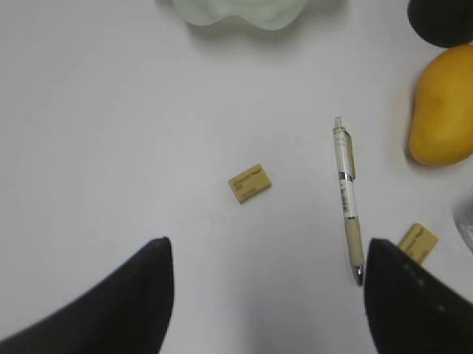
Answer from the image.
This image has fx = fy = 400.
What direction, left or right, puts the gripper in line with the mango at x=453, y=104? Looks like right.
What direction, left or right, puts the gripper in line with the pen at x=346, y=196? Looks like right.
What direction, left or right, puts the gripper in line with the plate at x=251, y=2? Looks like left.
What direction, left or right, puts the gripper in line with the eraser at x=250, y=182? Looks like left.
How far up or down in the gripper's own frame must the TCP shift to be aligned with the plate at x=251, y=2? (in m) It's 0.077 m up.
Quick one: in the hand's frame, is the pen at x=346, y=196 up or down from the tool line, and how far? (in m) Move the gripper 0.078 m down.
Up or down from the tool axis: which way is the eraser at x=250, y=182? The gripper should go down.
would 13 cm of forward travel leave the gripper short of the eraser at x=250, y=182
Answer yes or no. Yes
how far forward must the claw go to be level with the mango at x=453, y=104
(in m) 0.215 m or so.
